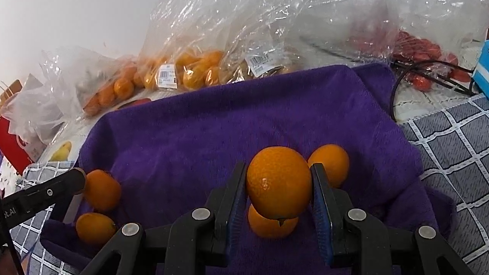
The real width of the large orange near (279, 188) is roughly 3.0 cm.
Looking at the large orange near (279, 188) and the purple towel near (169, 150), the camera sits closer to the large orange.
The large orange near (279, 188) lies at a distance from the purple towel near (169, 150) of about 18.4 cm.
